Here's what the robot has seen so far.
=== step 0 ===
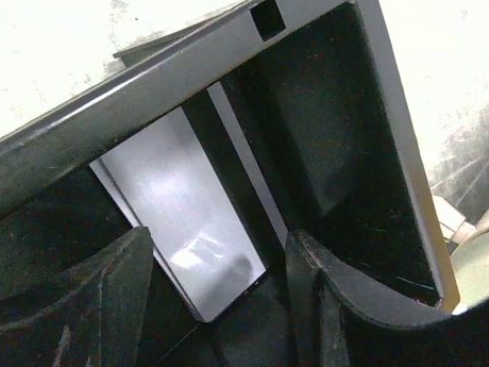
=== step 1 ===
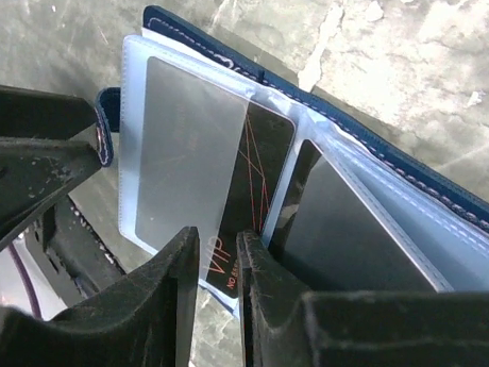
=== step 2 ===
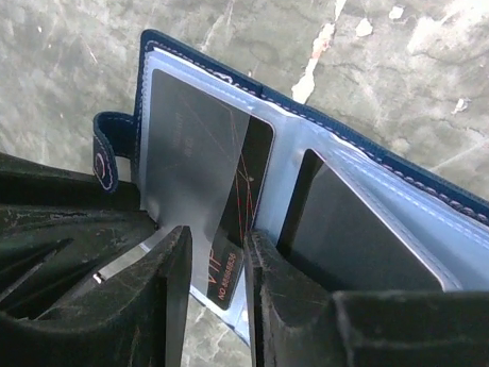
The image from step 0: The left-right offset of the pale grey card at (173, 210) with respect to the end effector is 2.0 centimeters to the left.
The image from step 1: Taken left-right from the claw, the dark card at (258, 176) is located 1.1 centimeters to the right.
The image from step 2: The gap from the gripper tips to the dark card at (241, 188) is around 1.8 centimeters.
